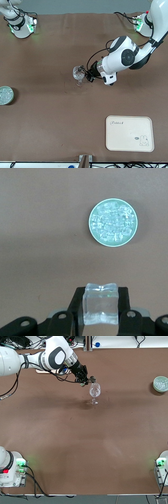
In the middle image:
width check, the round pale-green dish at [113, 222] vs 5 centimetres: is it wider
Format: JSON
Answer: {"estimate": true}
